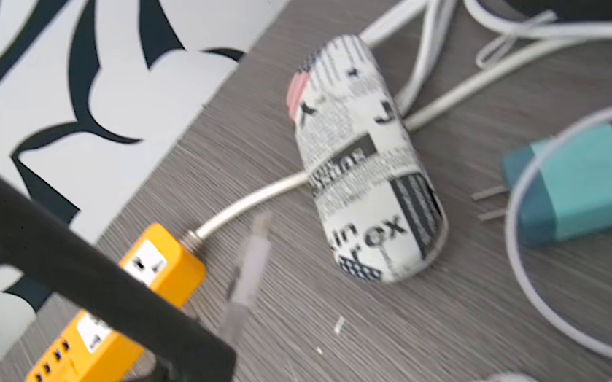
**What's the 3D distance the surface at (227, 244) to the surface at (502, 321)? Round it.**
It comes to 19 cm.

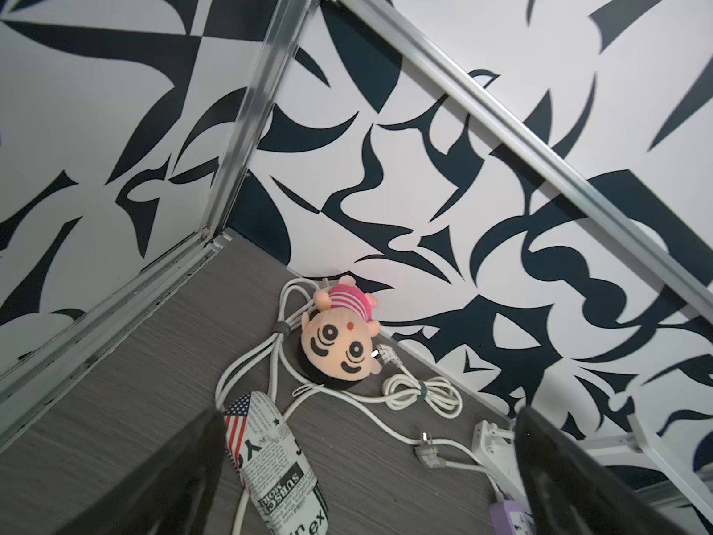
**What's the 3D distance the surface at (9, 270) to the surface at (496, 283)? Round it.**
It comes to 62 cm.

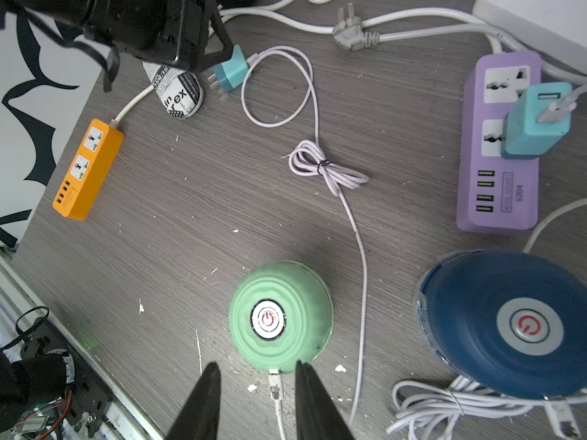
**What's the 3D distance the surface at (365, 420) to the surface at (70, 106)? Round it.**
It comes to 69 cm.

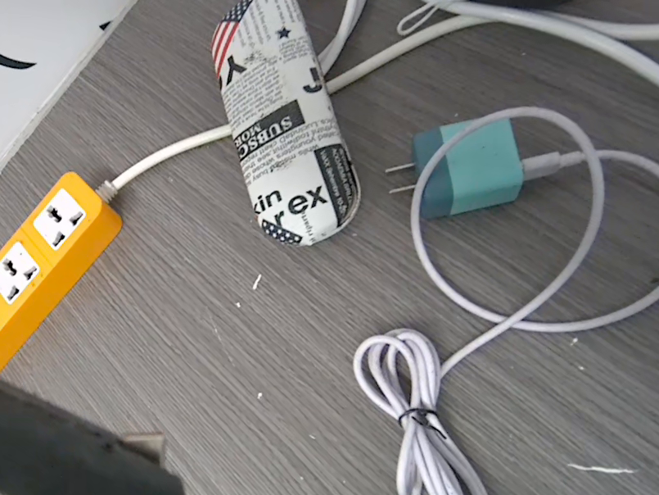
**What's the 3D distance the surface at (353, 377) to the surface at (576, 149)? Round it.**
It comes to 16 cm.

